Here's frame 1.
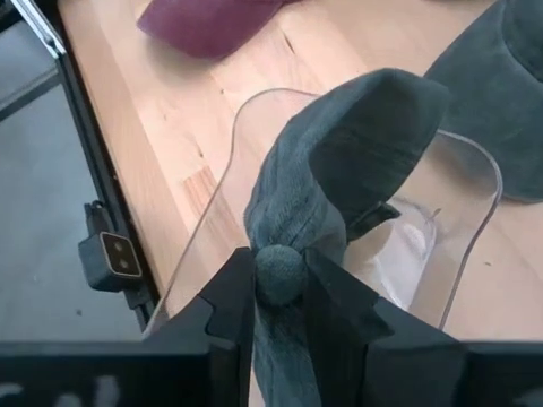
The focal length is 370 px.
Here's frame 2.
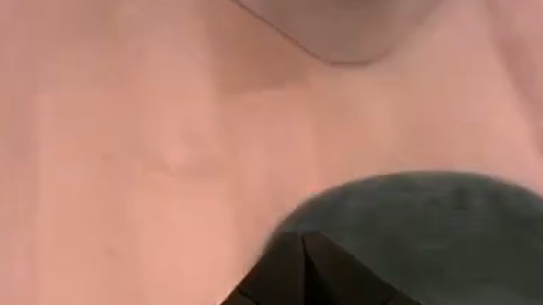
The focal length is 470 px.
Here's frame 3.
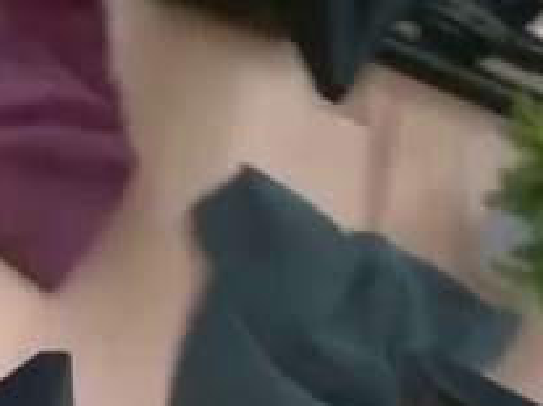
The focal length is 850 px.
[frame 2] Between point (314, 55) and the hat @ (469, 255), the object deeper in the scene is point (314, 55).
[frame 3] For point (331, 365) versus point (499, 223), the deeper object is point (499, 223).
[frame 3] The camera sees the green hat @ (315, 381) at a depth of four hundred forty-five millimetres.
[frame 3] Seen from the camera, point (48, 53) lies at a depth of four hundred seventy-eight millimetres.
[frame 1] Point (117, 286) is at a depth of three hundred twenty millimetres.
